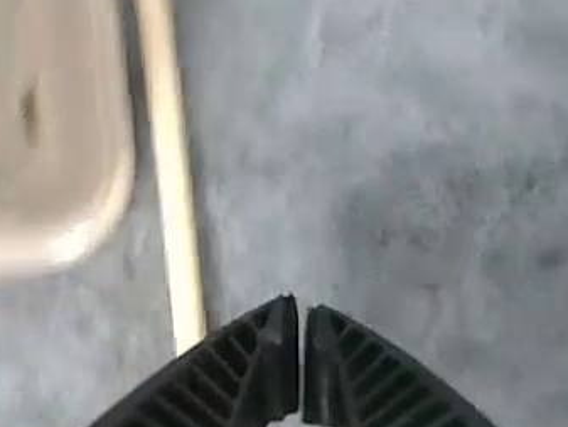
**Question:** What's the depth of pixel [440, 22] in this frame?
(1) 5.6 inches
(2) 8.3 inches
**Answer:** 1

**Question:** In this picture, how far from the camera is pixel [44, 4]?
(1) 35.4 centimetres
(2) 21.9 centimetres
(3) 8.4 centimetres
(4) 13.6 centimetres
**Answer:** 4

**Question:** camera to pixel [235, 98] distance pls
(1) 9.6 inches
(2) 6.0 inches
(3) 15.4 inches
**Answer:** 2

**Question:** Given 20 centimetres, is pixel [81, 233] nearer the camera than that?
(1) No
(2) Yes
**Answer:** 2

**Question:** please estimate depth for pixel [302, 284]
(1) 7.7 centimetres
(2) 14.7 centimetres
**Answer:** 2

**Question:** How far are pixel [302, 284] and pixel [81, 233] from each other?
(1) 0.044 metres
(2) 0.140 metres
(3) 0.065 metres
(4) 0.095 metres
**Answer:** 1

